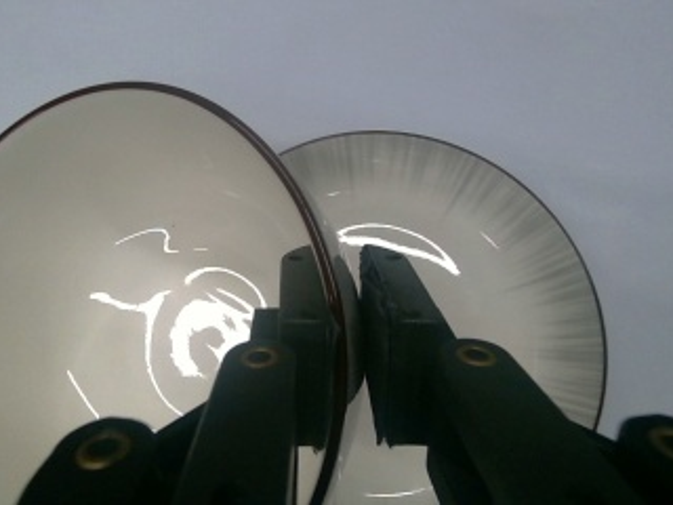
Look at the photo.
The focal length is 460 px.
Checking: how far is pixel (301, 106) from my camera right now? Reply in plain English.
Looks like 252 mm.
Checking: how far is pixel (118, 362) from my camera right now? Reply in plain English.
Looks like 130 mm.
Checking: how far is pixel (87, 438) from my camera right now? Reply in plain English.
Looks like 50 mm.
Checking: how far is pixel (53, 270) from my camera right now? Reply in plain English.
Looks like 121 mm.
